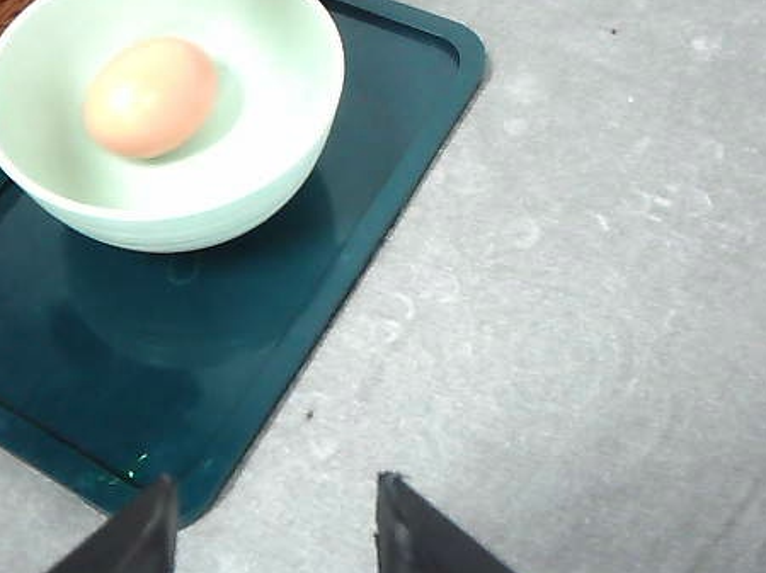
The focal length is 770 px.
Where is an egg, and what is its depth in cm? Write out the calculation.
Position in the image: (150, 97)
Edge pixels: (104, 145), (200, 49)
Span in pixels = √((200 - 104)² + (145 - 49)²) = 136 px
True span ≈ 5.6 cm
Distance = focal length × true span / span in pixels = 770 × 5.6 / 136 = 31.7 cm
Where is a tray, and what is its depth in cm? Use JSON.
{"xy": [116, 366], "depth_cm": 29.2}
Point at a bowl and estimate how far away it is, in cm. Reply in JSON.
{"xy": [268, 34], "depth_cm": 31.6}
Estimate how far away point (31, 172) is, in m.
0.28
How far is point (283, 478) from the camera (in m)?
0.27
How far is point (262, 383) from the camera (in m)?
0.28
